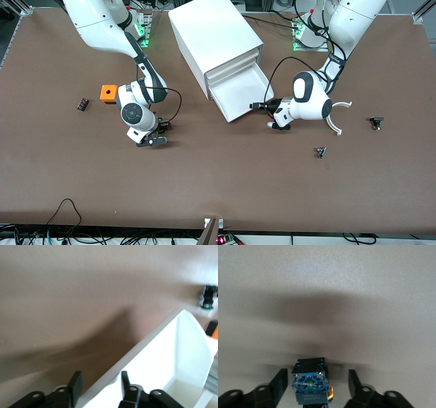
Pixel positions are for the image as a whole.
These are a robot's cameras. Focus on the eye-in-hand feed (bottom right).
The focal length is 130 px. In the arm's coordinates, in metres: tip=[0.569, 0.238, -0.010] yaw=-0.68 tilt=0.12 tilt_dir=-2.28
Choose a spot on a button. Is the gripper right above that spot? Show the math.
Button: at (310, 384)
Going straight down, the gripper lands at: (319, 374)
Error right in the image ≈ -0.007 m
Error up in the image ≈ 0.011 m (as if seen from straight overhead; perspective puts the point's pixel below the landing spot)
Image right, in the arm's axes = (cos(yaw), sin(yaw)) = (cos(-0.68), sin(-0.68)) = (0.778, -0.629)
Image up, in the arm's axes = (-sin(yaw), cos(yaw)) = (0.629, 0.778)
Move = error right × image right + error up × image up = -0.007 × (0.778, -0.629) + 0.011 × (0.629, 0.778) = (0.001, 0.013) m
Target = tip + move = (0.569, 0.238) + (0.001, 0.013) = (0.570, 0.251) m
Distance to move = √(0.001² + 0.013²) = 0.013 m
Lined up (within 0.02 m)? 0.013 < 0.02, so yes
